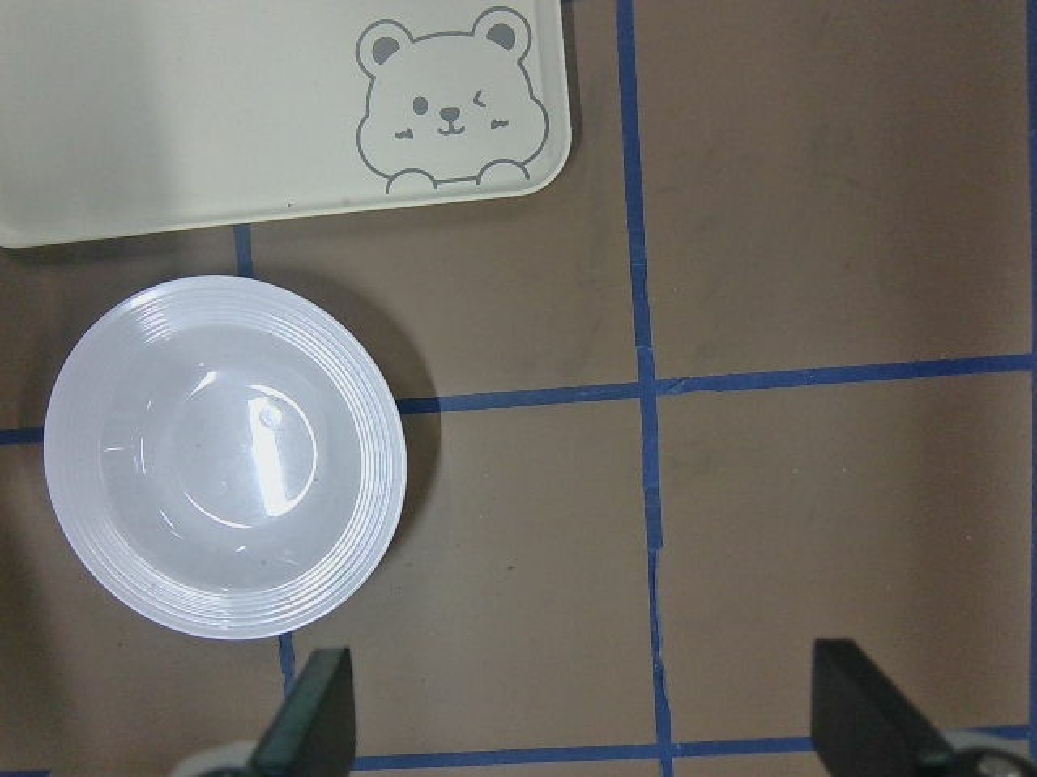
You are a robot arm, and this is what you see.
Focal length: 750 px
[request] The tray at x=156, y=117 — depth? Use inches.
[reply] Its depth is about 18.1 inches.
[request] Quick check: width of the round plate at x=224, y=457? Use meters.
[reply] Looks like 0.220 meters.
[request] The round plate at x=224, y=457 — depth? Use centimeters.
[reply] I'd estimate 48.1 centimeters.
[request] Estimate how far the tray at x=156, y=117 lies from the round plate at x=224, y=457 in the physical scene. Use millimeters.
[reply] roughly 214 millimeters
